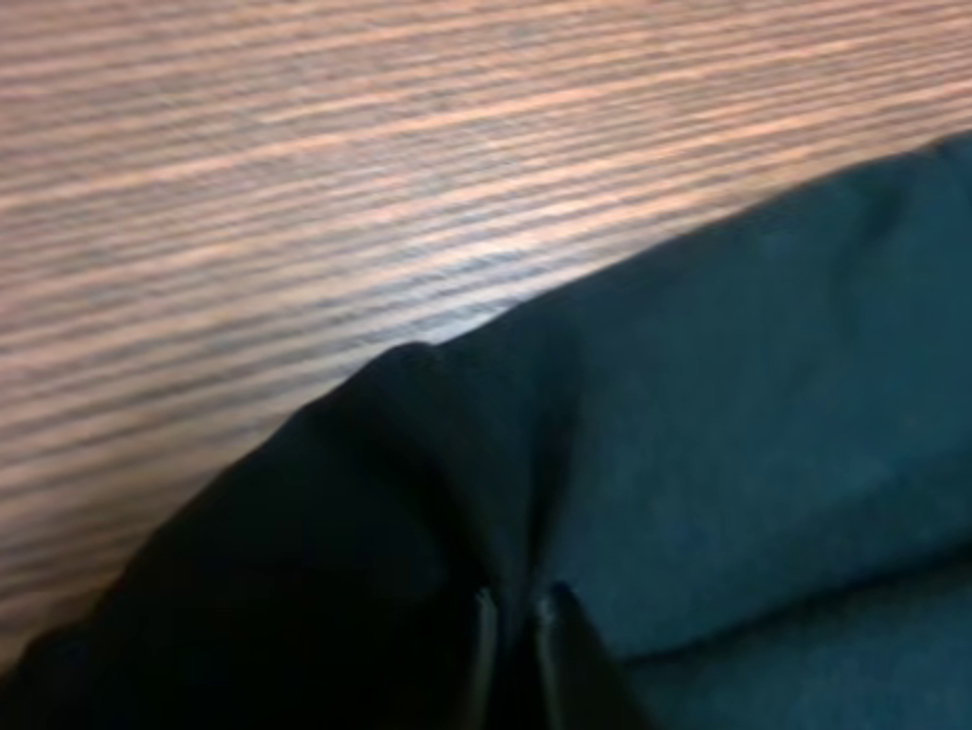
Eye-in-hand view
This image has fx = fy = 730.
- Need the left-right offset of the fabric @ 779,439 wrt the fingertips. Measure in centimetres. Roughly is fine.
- Estimate: 4 centimetres right.
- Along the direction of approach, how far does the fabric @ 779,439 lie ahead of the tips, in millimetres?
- Approximately 25 millimetres.
